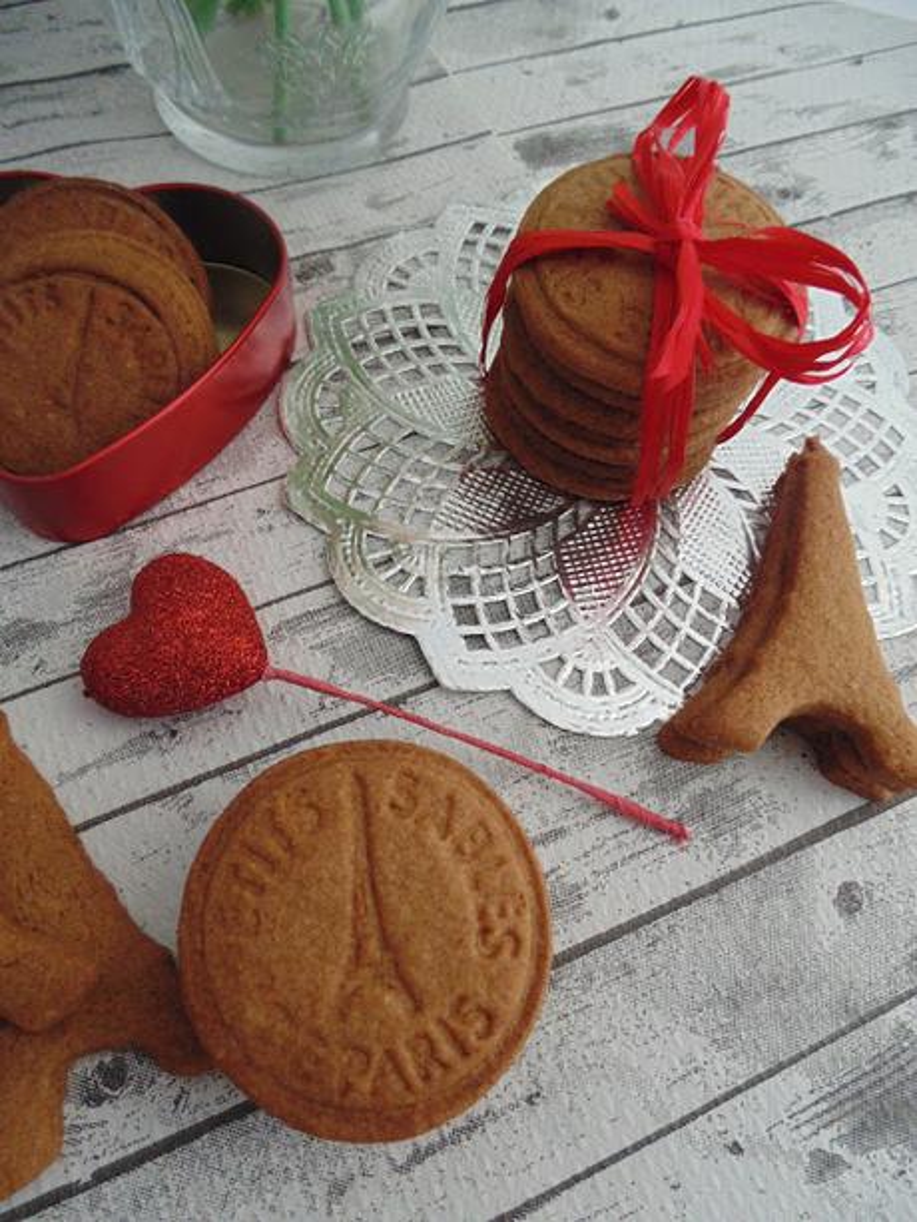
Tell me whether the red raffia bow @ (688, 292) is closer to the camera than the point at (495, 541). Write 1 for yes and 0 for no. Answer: 1
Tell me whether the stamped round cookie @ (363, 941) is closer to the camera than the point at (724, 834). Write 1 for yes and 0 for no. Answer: 1
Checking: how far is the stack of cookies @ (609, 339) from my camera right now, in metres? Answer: 0.339 metres
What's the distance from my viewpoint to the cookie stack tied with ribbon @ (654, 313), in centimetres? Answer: 33.7 centimetres
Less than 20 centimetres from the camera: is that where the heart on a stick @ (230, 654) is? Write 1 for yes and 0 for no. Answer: 0
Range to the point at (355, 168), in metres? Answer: 0.459 metres
